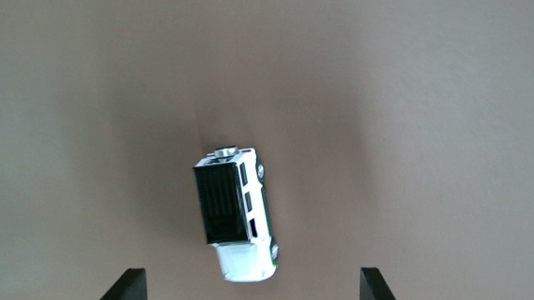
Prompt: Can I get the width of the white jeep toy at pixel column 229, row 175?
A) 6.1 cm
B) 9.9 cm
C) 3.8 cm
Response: A

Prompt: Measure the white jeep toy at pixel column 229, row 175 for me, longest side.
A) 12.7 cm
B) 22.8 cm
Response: A

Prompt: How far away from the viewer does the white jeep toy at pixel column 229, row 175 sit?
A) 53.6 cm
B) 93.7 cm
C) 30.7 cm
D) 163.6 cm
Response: C

